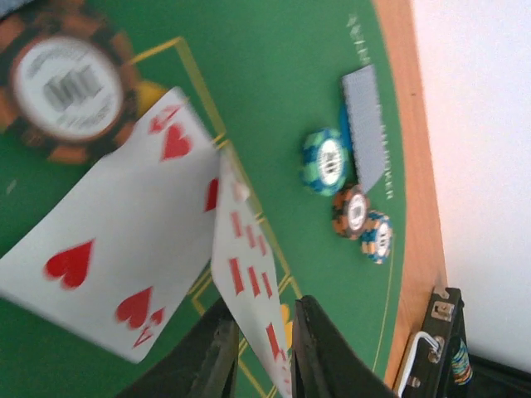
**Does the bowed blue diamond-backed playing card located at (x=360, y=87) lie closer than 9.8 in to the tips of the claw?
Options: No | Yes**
Yes

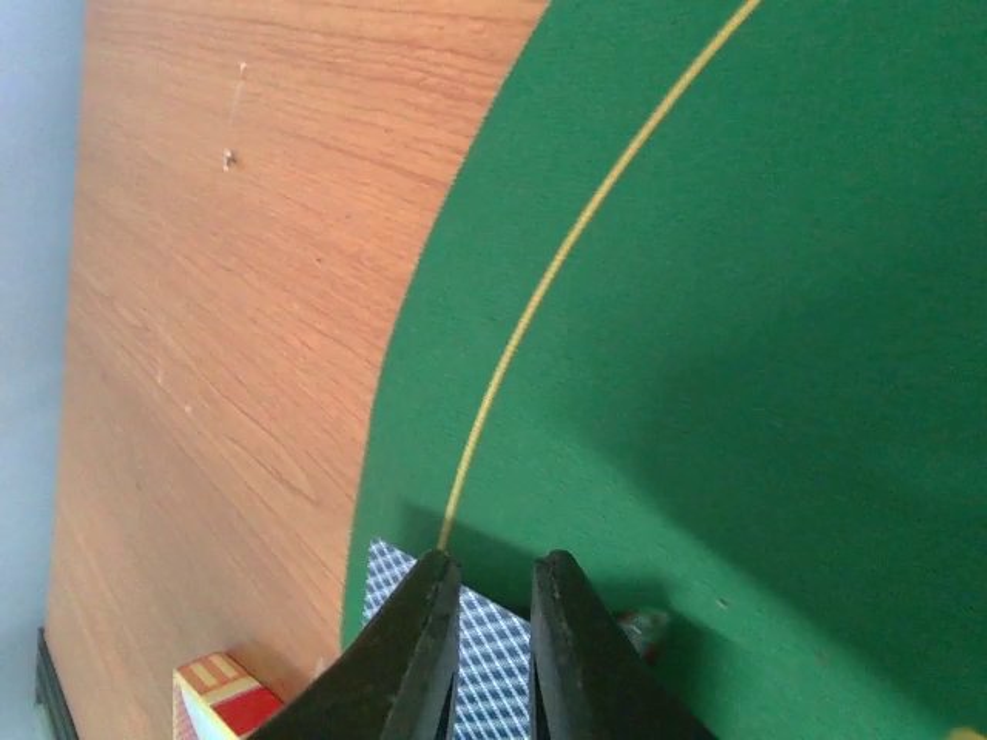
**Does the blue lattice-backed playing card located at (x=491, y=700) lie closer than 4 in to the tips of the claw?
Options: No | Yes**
Yes

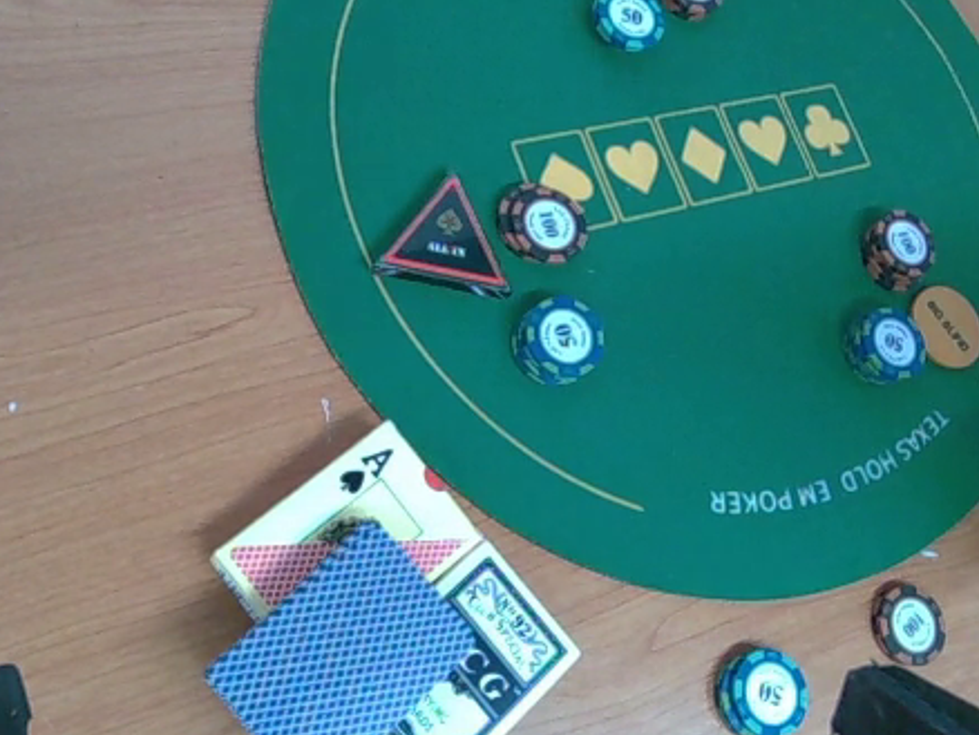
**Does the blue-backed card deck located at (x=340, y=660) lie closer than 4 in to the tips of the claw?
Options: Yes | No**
No

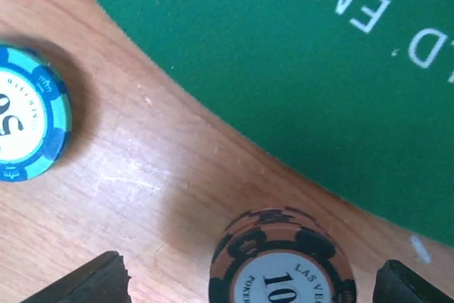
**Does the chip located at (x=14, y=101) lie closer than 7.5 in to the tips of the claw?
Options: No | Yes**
Yes

